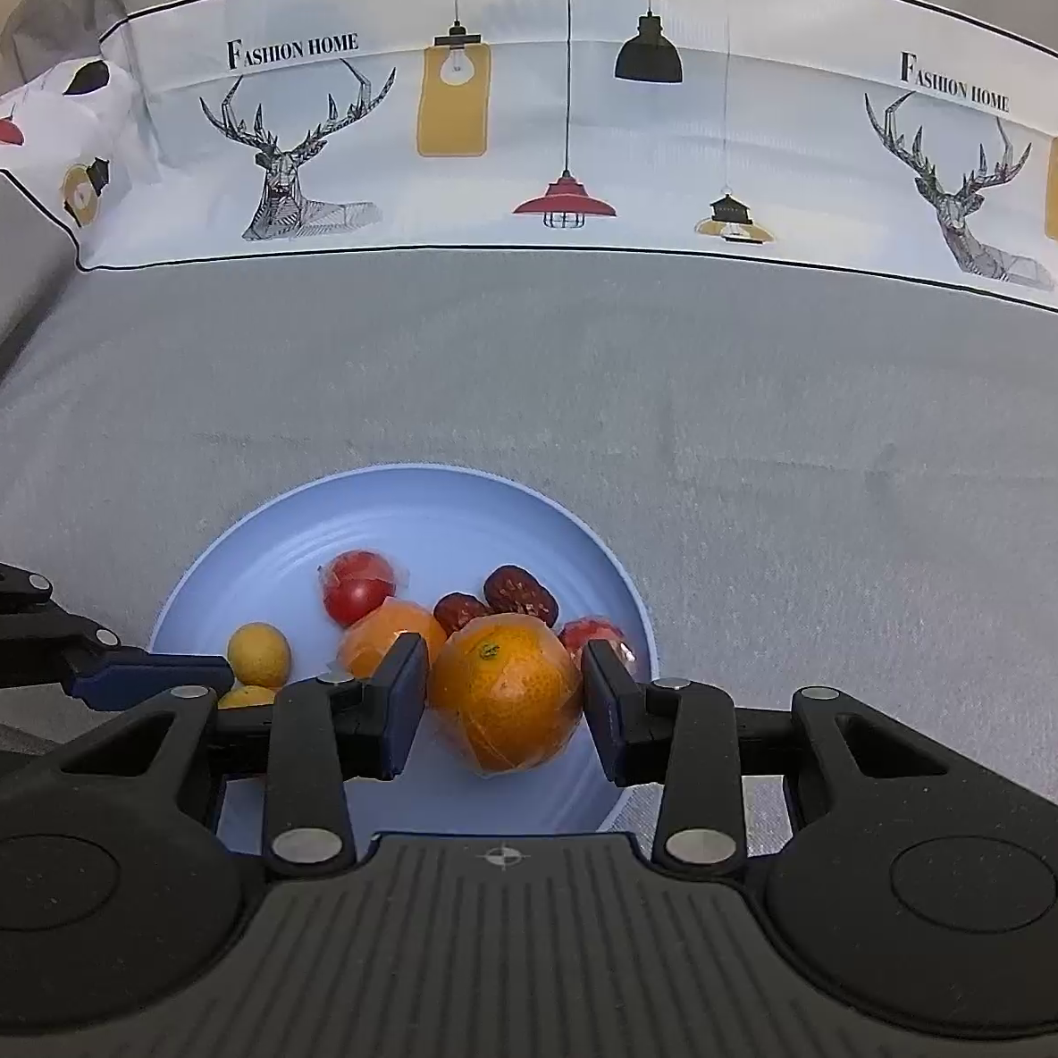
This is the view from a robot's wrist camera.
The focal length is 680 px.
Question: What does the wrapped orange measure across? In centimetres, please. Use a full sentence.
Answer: The breadth of the wrapped orange is about 3.0 cm.

